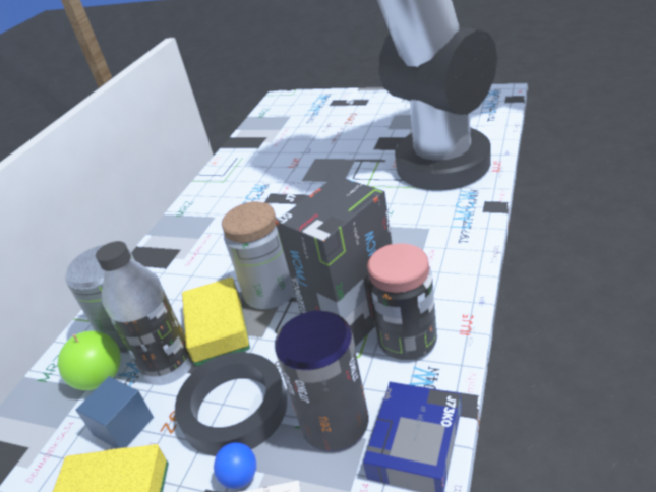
Prompt: For this image, is the jar near (257, 254) less than 100 centimeters away from the camera?
Response: yep

Prompt: Estimate, in the real 3D scene, the distance from the ball near (235, 466) to the box near (414, 438). (in centimeters)
Response: 15.5 centimeters

Prompt: Let me know whether the ball near (235, 466) is farther from the camera than 40 centimeters.
Response: yep

Prompt: Judging from the image, how far is the spot at pixel (589, 486) from the spot at pixel (304, 346)? (in centimeters)
Response: 106.2 centimeters

